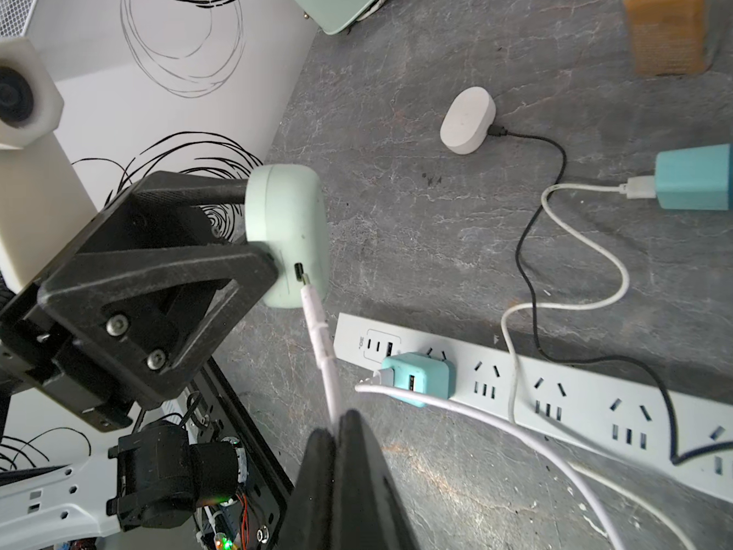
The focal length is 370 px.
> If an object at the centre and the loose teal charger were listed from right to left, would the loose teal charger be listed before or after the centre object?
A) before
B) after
A)
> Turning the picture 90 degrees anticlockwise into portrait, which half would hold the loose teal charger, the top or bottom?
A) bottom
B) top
B)
